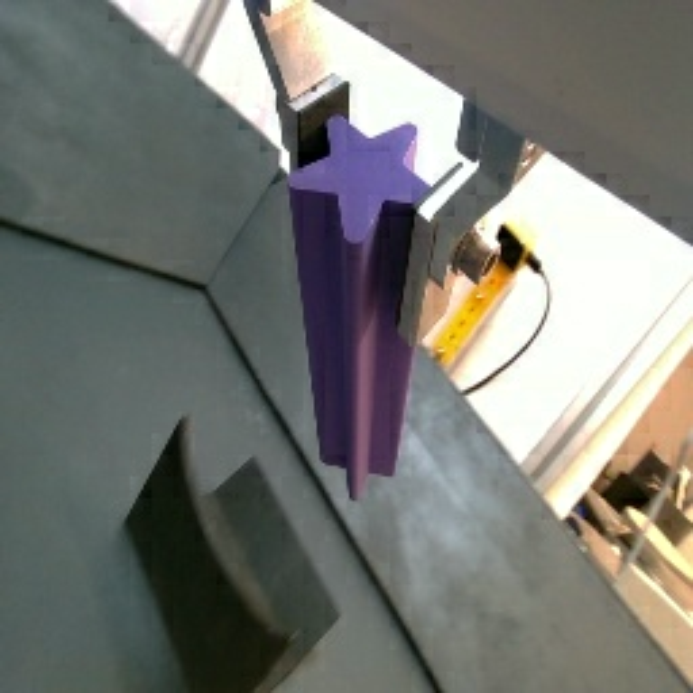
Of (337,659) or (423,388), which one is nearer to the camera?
(337,659)

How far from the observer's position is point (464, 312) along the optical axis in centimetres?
60.0

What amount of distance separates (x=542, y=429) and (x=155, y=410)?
483 mm

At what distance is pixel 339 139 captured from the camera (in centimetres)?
13.1

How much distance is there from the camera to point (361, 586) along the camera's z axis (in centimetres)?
42.0

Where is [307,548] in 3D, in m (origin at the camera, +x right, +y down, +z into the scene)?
(-0.029, 0.140, 0.397)

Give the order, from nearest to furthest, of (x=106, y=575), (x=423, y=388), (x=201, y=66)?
(x=106, y=575)
(x=423, y=388)
(x=201, y=66)

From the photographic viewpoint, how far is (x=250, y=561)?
12.84 inches

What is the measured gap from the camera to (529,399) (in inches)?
23.13

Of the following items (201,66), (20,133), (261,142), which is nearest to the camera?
(20,133)

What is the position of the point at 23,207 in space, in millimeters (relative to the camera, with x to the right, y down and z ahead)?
(-291, -98, 387)

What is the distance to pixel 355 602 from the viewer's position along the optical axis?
0.397 meters

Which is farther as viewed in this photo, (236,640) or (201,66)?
(201,66)

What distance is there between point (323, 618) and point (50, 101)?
1.417 ft

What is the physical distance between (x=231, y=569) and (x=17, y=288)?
266 mm

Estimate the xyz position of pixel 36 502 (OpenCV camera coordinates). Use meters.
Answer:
(-0.180, 0.068, 0.250)

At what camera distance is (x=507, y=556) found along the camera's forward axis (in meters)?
0.452

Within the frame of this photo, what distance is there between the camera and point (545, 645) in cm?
41.7

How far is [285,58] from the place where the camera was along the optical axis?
123mm

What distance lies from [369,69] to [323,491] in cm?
58.8

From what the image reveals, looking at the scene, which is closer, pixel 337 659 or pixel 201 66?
pixel 337 659

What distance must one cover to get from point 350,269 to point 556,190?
2.017ft

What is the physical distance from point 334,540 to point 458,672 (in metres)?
0.150
